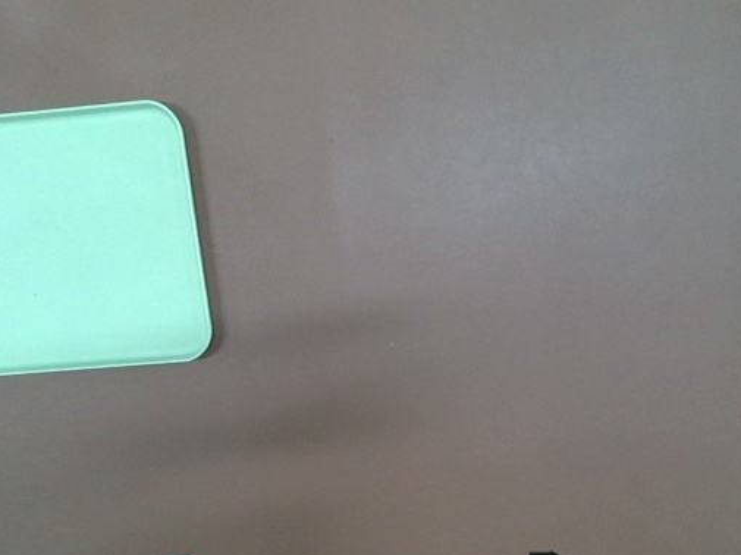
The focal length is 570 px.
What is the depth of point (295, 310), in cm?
60.4
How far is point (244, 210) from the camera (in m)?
0.583
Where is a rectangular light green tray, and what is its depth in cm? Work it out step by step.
Position in the image: (65, 265)
Edges: (50, 111), (70, 369)
Size in the image = √((70 - 50)² + (369 - 111)²) = 259 px
Actual size ≈ 26.8 cm
Distance from the camera = focal length · actual size / size in the image = 570 · 26.8 / 259 = 59.0 cm
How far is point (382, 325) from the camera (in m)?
0.603
